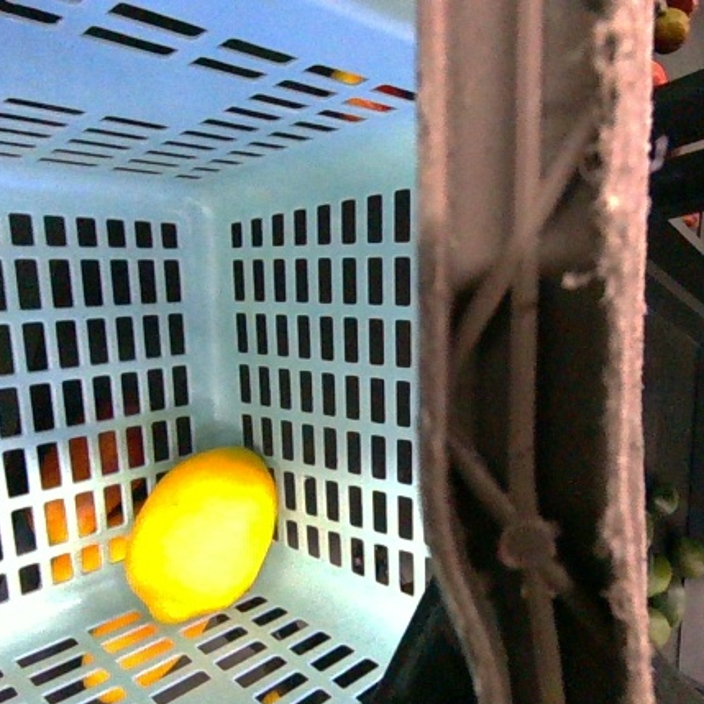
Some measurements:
**Question:** Determine the physical width of the lemon. Give it in inches.
**Answer:** approx. 2.5 inches

**Question:** Compute the real length of the lemon. Give it in inches.
**Answer:** approx. 3.5 inches

**Question:** What is the depth value of the turquoise basket? Give it in inches.
**Answer:** approx. 11.0 inches

**Question:** So how far is the lemon near column 204, row 534 from the turquoise basket near column 59, row 196? Give it in inches.
**Answer:** approx. 6.3 inches

